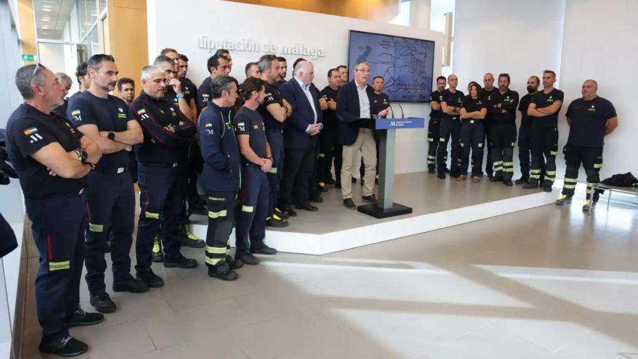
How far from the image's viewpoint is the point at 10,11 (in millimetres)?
4391

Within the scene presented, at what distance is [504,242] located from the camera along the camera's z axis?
4680 millimetres

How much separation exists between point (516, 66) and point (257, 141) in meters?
6.13

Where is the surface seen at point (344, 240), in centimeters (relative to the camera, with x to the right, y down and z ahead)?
(25, 62, 433)

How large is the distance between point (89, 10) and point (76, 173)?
23.5 ft

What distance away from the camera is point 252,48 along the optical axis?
18.6 feet

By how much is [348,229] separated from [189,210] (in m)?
1.74

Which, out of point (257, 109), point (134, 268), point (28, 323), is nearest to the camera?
point (28, 323)

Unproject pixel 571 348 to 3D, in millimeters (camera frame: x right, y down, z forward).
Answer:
(1558, 1043, 2654)

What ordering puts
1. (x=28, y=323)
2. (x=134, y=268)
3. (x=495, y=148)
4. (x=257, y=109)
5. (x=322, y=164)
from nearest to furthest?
(x=28, y=323)
(x=134, y=268)
(x=257, y=109)
(x=322, y=164)
(x=495, y=148)

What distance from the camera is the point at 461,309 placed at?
10.3 feet

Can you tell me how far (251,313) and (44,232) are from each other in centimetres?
137

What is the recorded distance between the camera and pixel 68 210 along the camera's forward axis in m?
2.35

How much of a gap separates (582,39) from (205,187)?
6.66 m

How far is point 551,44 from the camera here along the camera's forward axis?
7555mm

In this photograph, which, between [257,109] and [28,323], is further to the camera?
[257,109]

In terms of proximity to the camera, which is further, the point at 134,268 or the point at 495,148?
the point at 495,148

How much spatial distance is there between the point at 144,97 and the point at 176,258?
143cm

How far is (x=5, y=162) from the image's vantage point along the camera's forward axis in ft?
8.13

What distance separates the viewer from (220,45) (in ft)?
17.8

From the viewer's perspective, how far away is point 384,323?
2908mm

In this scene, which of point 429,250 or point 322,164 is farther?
point 322,164

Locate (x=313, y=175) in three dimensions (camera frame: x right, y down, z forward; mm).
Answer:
(-75, -51, 5473)
